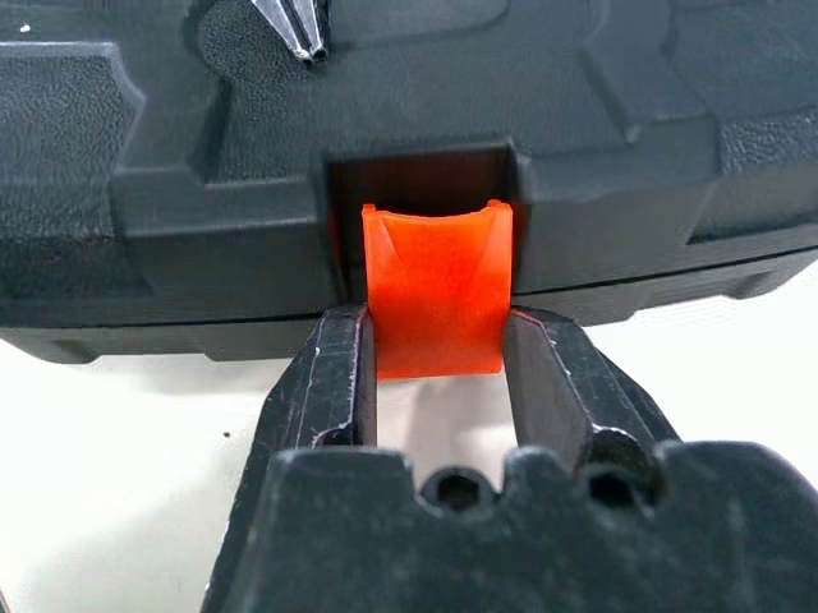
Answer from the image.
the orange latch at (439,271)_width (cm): 3
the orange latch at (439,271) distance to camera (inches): 4
